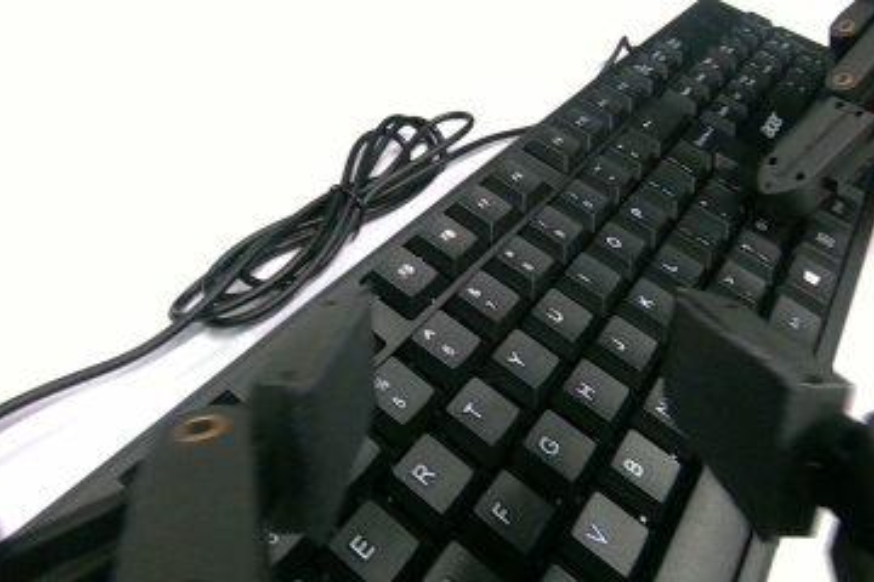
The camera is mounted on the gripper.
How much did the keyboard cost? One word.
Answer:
Unknown
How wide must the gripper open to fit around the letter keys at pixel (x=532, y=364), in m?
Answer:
0.015 m.
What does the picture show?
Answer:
A black keyboard with a bundled cable lies on a white surface, with dark gripper jaws in front of it and another dark mechanical part at the upper right.
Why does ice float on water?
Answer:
Ice floats because it is less dense than liquid water.
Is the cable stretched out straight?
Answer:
No, much of it is bundled into a coil.
